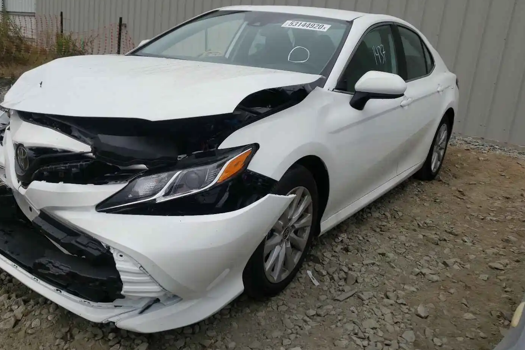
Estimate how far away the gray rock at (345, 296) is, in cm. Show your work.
Endpoints: (335, 300), (356, 290)
Physical size ≈ 12.5 cm
Size in pixels = √((356 − 335)² + (300 − 290)²) = 23 px
Focal length ≈ 470 px
Depth = focal length × physical size / size in pixels = 470 × 12.5 / 23 = 255.4 cm
